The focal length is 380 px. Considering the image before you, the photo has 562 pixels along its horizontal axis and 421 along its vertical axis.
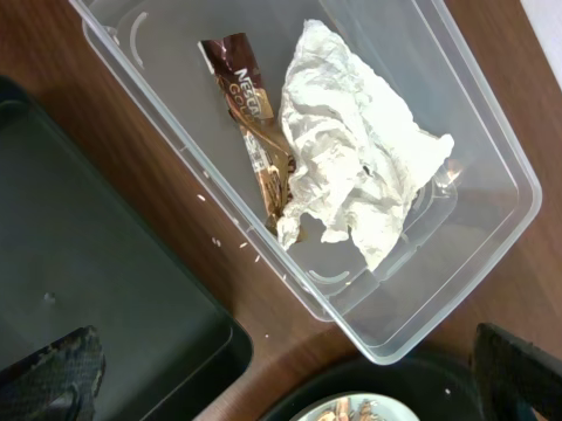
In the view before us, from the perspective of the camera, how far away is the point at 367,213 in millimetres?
333

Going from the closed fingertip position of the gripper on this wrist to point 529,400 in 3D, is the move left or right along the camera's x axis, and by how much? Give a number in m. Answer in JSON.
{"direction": "right", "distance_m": 0.047}

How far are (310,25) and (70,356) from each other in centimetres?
30.2

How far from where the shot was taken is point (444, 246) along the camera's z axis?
0.340 m

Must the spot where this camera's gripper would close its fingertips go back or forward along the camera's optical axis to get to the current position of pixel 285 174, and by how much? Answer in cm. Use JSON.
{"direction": "forward", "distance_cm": 20.4}

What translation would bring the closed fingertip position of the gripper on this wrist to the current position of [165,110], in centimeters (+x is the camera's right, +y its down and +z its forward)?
(-6.5, -8.9, 11.5)

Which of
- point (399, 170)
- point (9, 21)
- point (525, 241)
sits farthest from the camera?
point (525, 241)

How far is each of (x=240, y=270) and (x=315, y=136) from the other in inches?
5.12

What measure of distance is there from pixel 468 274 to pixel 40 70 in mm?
343

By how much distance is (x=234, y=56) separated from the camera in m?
0.285

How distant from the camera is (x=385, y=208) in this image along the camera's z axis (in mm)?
337

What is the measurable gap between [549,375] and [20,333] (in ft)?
1.071

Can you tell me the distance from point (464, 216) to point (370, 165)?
0.346 ft

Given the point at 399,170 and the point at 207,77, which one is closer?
the point at 207,77

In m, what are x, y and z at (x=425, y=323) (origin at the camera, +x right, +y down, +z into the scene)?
(0.102, 0.080, 0.264)

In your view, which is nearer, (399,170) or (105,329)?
(105,329)

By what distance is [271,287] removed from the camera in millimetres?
337

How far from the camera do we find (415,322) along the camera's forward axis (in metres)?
0.269

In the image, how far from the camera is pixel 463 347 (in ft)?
1.338

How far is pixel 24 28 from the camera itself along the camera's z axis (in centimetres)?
26.9

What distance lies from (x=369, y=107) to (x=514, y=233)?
0.155 metres

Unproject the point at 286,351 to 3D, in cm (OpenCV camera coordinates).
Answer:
(0.5, 12.9, 34.6)

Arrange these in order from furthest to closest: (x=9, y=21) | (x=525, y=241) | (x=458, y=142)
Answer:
(x=525, y=241)
(x=458, y=142)
(x=9, y=21)

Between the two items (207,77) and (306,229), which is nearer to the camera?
(207,77)

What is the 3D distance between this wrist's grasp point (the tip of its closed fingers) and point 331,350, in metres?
0.287

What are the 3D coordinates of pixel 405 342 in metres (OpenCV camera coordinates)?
(0.087, 0.091, 0.260)

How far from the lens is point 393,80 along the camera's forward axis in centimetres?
33.3
